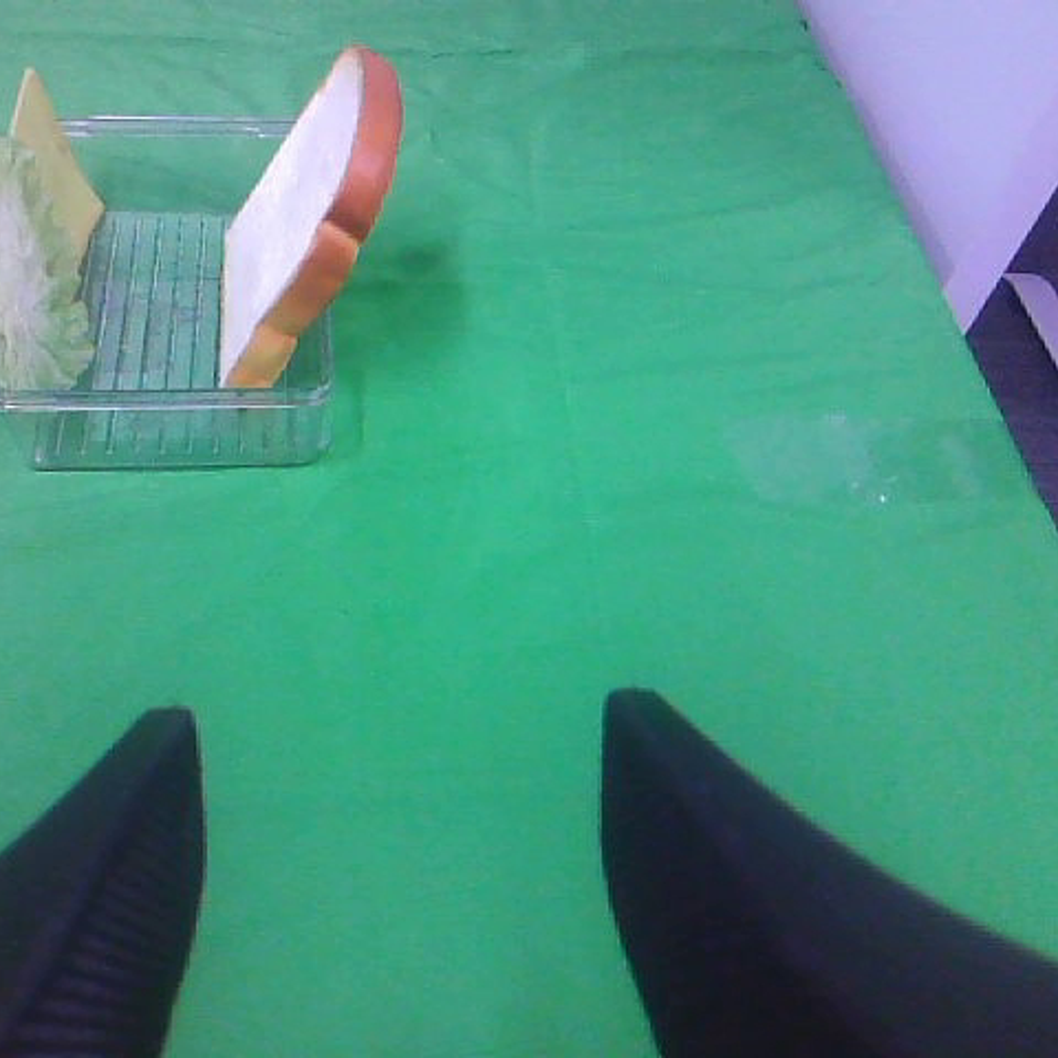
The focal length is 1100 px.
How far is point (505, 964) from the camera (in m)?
0.34
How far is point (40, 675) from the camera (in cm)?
39.2
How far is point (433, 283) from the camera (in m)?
0.54
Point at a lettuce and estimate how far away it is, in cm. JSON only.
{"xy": [18, 292], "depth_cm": 44.1}
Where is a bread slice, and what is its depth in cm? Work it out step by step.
Pixel: (307, 219)
Endpoints: (221, 357), (398, 80)
Span in the image = √((398 − 221)² + (357 − 80)²) = 329 px
Physical span ≈ 13.6 cm
Distance from the camera = focal length × physical span / span in the image = 1100 × 13.6 / 329 = 45.5 cm
